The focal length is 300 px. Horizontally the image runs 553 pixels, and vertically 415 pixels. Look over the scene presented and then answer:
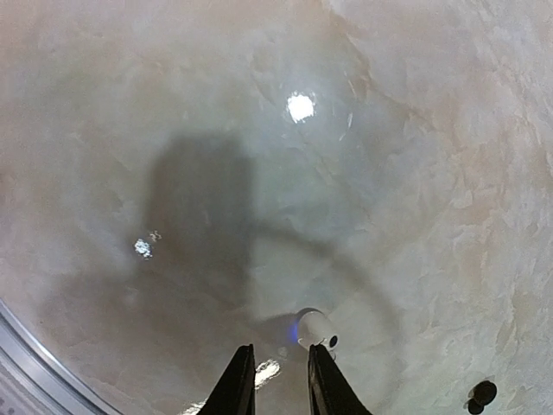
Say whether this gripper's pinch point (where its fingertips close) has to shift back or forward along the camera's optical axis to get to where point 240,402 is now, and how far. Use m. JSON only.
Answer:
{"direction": "back", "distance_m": 0.031}

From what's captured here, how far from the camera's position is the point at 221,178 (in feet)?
0.348

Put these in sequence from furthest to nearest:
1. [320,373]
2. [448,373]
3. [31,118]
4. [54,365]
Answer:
[448,373]
[54,365]
[31,118]
[320,373]

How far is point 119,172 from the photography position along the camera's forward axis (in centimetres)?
10.2

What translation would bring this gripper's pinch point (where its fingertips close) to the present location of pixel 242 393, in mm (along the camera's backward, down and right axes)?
(27, -3, -11)

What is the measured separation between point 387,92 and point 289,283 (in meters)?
0.085

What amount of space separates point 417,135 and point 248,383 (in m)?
0.110

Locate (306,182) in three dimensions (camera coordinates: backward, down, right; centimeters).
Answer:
(-10.9, -0.9, 1.1)

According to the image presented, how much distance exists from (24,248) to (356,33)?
0.575 ft

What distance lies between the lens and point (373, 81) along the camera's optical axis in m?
0.104

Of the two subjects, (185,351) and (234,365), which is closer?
(234,365)

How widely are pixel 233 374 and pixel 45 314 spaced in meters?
0.113

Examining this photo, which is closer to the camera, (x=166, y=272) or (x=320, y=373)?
(x=320, y=373)

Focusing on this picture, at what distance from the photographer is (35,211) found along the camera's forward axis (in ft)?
0.332

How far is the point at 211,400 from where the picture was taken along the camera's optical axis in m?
0.061

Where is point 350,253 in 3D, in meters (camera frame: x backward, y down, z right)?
(-0.116, 0.019, 0.029)

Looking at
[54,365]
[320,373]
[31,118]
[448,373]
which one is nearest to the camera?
[320,373]

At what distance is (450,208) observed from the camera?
0.116 metres

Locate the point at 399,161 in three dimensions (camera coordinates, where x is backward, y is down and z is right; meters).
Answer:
(-0.110, -0.018, 0.049)

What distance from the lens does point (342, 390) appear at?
6.3 centimetres

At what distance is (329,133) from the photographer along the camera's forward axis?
0.106 meters

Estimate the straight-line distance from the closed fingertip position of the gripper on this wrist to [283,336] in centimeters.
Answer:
2.8

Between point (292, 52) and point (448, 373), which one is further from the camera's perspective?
point (448, 373)

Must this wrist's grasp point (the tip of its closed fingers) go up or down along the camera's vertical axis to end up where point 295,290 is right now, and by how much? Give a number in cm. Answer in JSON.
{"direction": "up", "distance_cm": 1.8}

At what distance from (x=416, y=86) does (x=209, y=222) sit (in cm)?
9.9

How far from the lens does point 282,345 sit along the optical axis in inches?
4.79

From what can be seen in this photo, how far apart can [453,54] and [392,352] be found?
0.145 m
